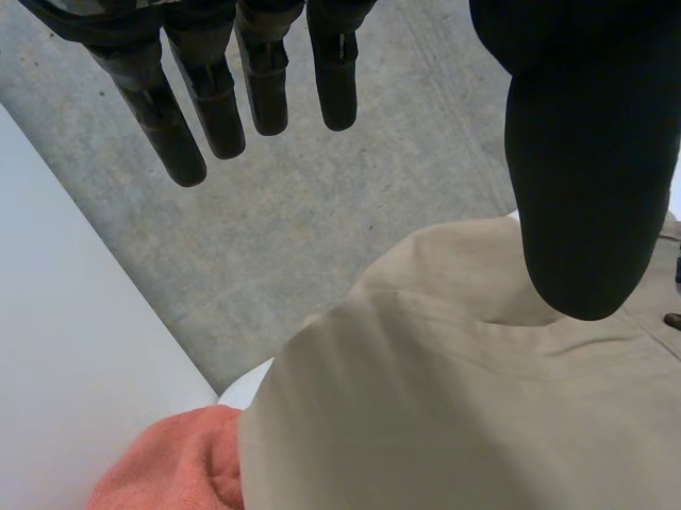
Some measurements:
camera depth of the spot at (129,302):
59.8cm.
sensor-to-spot at (131,460) distance:
40.2cm.
the spot at (171,305) distance from lens:
65.8cm.
depth at the spot at (209,222):
64.0cm.
